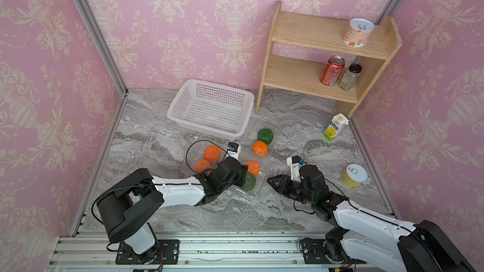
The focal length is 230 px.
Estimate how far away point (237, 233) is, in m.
0.817
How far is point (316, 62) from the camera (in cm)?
104.8
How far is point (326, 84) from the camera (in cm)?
93.2
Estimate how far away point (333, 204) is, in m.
0.634
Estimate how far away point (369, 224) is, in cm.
52.3
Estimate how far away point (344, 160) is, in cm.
96.9
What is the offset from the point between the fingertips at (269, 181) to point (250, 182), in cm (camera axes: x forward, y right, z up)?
-2.4, -7.4, 0.2
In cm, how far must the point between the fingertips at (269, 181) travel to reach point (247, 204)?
11.9
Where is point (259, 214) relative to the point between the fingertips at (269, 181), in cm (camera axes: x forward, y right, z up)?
-3.7, -4.1, -11.0
